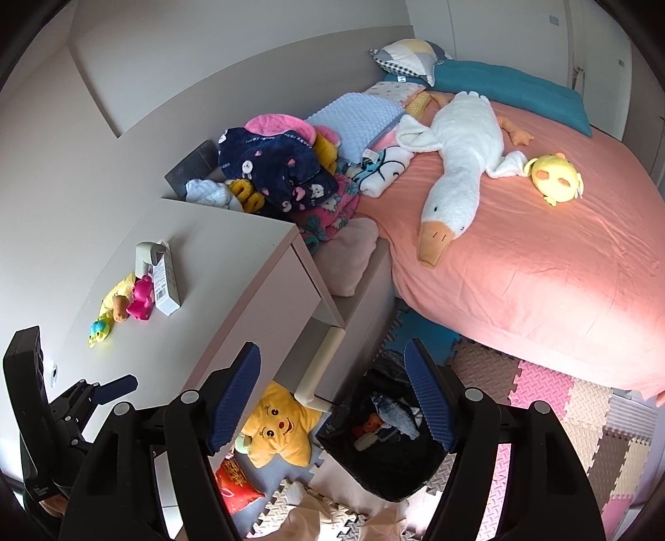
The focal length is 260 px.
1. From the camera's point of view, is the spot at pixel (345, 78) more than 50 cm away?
Yes
